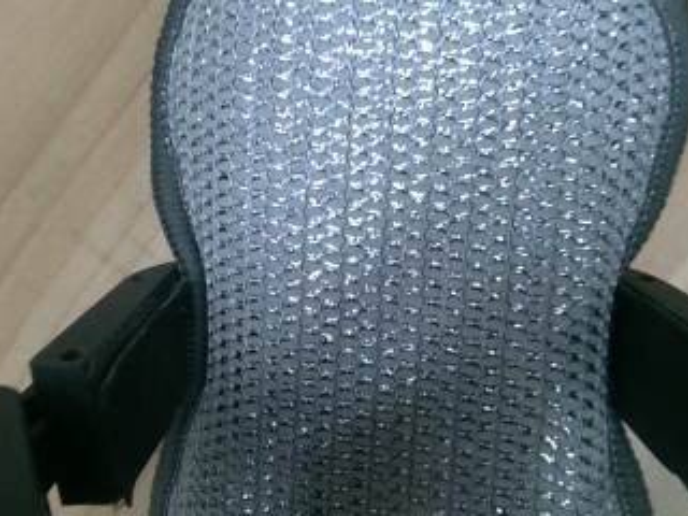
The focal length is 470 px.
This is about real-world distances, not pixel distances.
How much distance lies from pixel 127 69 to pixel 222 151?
0.185ft

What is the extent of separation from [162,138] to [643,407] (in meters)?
0.093

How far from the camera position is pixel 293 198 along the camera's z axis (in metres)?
0.078

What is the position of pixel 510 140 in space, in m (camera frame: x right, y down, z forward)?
(0.027, -0.019, 0.076)

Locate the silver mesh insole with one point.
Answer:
(416, 248)

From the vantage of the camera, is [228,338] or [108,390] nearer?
[108,390]

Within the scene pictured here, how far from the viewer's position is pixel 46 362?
6.0 cm

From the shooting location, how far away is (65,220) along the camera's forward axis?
117 mm

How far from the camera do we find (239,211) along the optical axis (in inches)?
3.16

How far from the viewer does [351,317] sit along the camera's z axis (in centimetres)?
7.9

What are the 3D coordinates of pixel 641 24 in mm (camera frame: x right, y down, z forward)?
(47, -37, 75)

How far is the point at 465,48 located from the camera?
0.075m

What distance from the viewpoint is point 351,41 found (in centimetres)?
7.5

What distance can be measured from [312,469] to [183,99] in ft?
0.225

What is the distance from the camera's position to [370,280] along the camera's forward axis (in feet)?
0.258

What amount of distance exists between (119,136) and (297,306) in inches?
2.84

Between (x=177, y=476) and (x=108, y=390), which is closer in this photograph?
(x=108, y=390)
